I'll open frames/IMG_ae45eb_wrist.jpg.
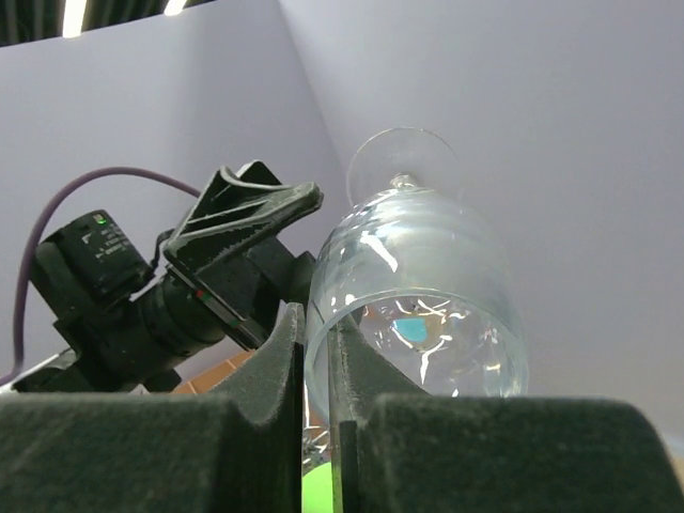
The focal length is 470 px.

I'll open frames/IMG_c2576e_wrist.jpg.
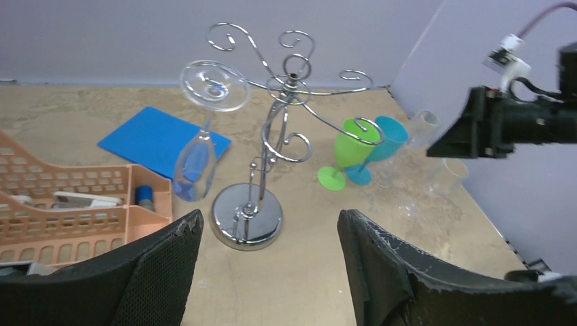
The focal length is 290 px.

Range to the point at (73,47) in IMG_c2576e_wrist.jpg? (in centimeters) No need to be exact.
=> 64 cm
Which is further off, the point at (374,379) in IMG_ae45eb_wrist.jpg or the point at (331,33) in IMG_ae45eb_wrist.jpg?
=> the point at (331,33) in IMG_ae45eb_wrist.jpg
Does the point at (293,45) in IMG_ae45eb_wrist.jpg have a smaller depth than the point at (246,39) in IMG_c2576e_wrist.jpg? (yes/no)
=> no
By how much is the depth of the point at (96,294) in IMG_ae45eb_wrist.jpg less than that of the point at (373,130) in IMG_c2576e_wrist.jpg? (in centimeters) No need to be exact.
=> 33 cm
